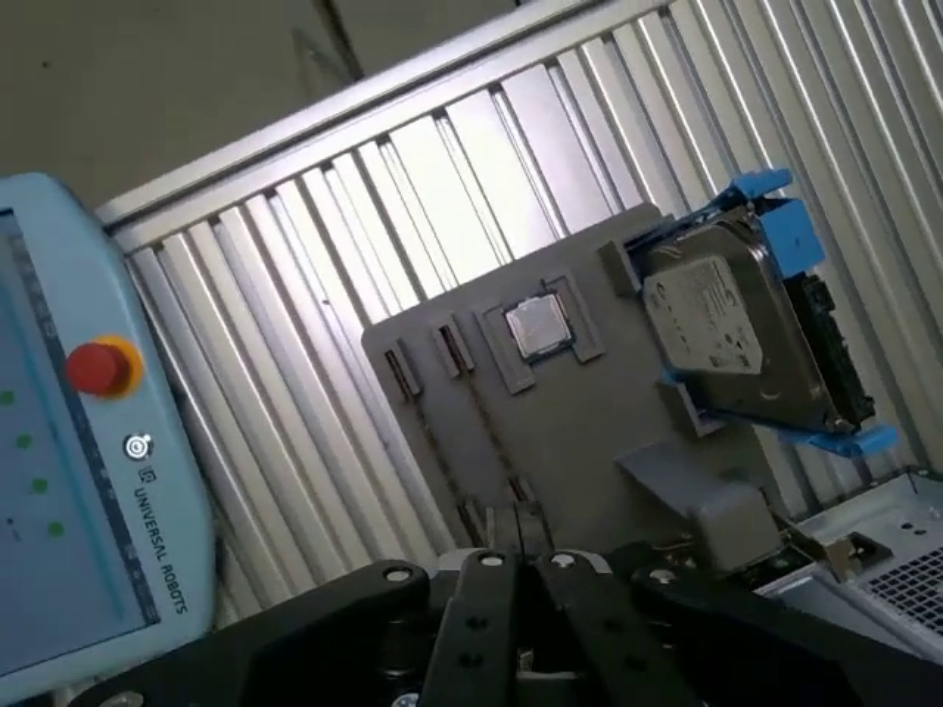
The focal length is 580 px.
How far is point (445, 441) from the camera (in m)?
0.365
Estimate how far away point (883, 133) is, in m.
0.372
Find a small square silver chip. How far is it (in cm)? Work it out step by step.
Pixel: (538, 324)
Edge pixels: (512, 335), (563, 315)
Apparent span = sqrt((563 - 512)^2 + (335 - 315)^2) = 55 px
Actual span: about 3.3 cm
Depth = focal length * actual span / apparent span = 580 * 3.3 / 55 = 34.8 cm
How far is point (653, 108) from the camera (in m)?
0.369
